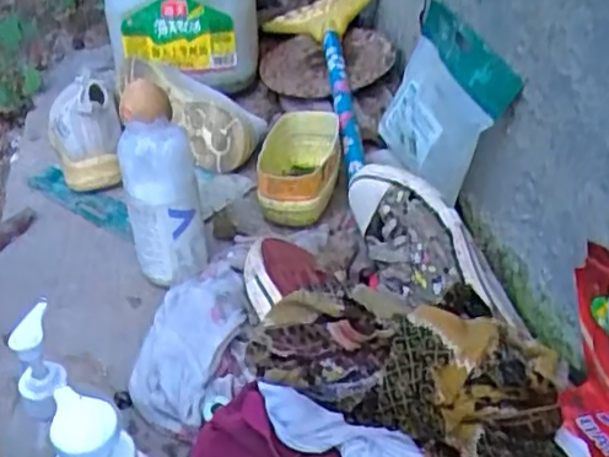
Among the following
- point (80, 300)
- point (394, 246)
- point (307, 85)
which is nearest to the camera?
point (394, 246)

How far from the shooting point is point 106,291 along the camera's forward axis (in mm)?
730

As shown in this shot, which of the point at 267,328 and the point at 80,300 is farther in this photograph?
the point at 80,300

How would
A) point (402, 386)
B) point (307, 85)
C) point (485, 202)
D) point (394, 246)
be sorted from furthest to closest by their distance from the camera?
point (307, 85) > point (485, 202) > point (394, 246) > point (402, 386)

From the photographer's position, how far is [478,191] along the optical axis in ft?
2.66

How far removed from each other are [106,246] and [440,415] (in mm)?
483

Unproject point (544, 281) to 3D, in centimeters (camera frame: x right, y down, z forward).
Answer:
(22.0, 4.9, 70.3)

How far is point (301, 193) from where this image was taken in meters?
0.77

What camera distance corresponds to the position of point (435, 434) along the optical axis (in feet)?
1.36

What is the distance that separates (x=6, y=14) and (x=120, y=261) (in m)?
0.96

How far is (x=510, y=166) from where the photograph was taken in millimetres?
738

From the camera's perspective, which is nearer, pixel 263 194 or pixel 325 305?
pixel 325 305

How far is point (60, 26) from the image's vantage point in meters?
1.45

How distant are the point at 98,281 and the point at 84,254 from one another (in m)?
0.07

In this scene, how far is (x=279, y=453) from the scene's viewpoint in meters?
0.51

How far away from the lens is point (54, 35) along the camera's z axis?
4.824 ft

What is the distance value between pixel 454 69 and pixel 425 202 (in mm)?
266

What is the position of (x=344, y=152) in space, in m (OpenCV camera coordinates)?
(0.044, -0.083, 0.835)

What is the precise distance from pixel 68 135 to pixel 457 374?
626 millimetres

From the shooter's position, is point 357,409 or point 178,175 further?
point 178,175

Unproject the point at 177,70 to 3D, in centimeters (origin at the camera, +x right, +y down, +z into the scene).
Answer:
(-16.3, -20.3, 97.4)

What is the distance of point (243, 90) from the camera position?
102.4 centimetres

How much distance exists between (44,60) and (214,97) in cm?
51.6
